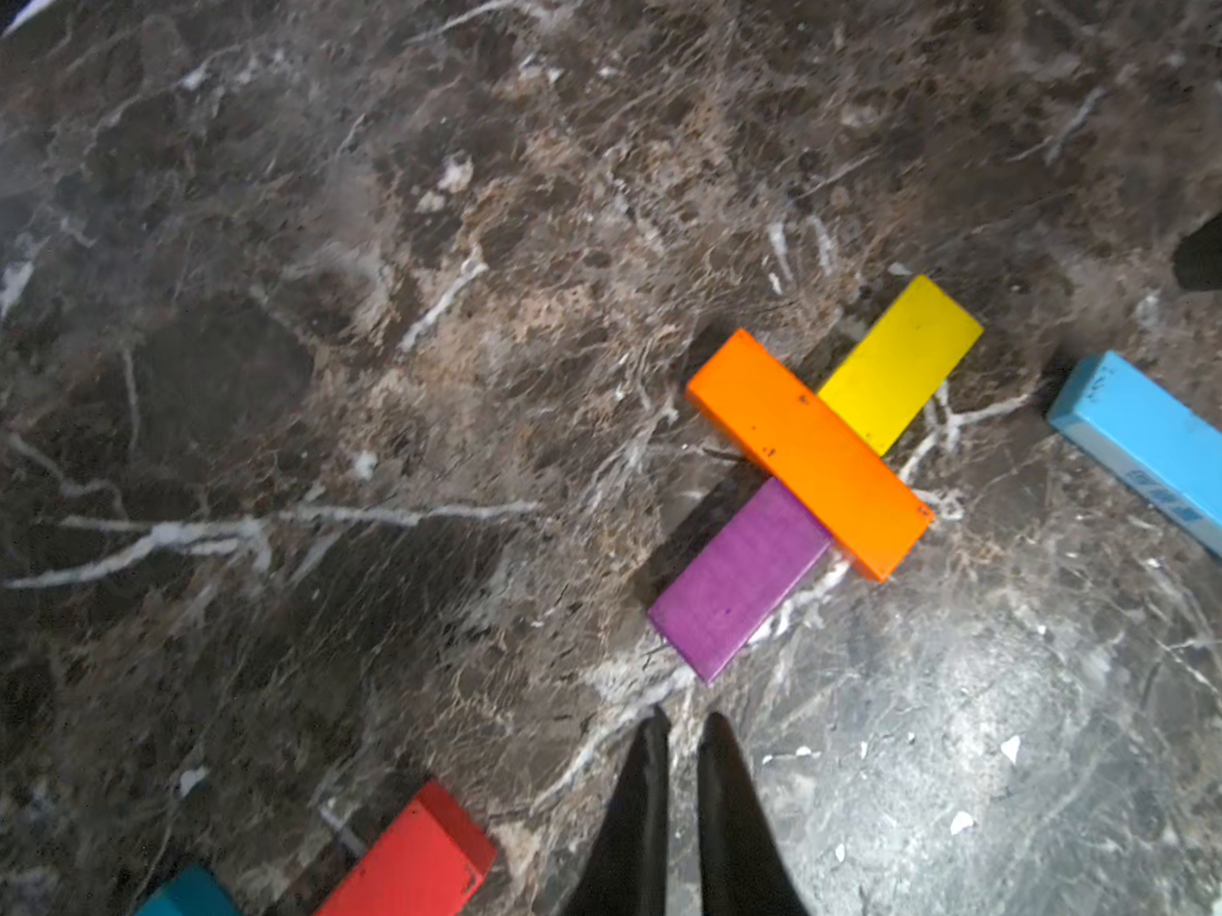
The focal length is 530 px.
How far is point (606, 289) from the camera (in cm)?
20.2
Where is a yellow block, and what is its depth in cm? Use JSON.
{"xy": [898, 361], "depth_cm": 18.7}
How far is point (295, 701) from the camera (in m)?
0.169
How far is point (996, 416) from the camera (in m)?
0.200
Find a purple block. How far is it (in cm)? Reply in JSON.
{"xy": [737, 579], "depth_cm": 17.0}
